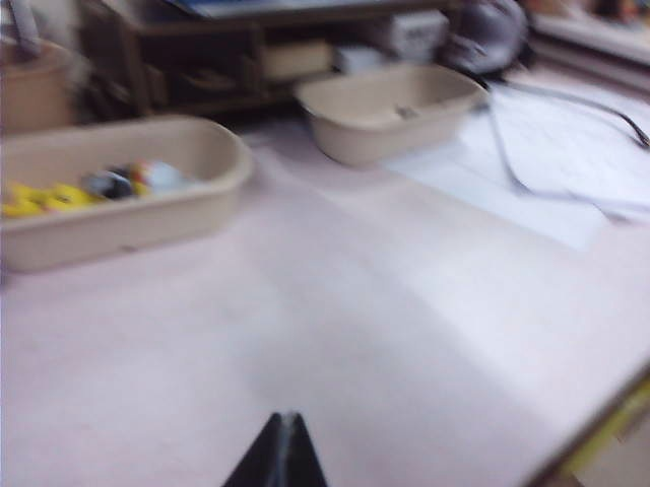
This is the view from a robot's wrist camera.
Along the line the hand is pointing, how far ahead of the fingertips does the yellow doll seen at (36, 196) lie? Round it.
22 centimetres.
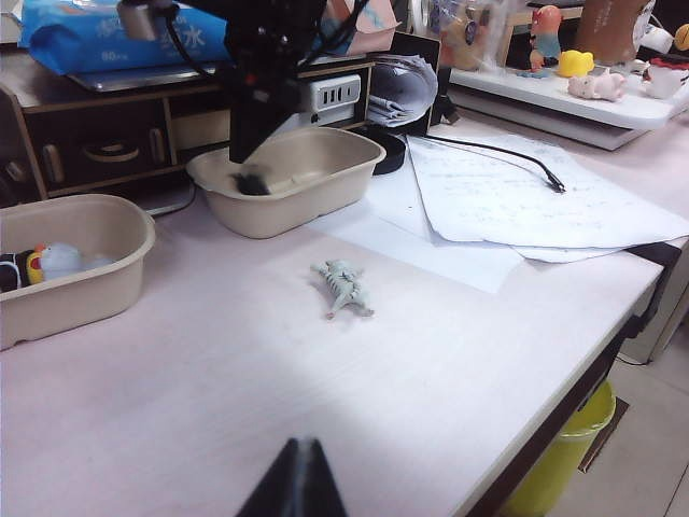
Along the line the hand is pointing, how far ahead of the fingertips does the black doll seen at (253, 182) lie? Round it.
40 centimetres.
